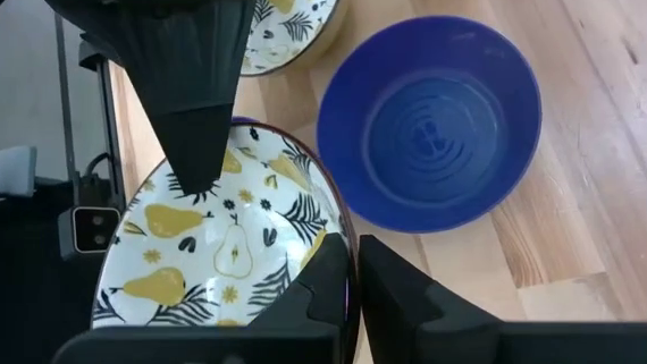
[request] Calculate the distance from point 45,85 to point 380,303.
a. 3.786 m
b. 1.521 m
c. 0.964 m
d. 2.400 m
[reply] d
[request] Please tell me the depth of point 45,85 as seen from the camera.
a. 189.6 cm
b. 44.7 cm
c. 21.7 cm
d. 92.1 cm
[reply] a
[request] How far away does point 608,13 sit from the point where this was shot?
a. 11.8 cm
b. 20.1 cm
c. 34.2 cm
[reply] b
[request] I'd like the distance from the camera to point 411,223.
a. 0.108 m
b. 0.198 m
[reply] b
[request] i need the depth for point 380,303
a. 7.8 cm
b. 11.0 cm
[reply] a
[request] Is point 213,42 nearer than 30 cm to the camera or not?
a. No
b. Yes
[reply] b
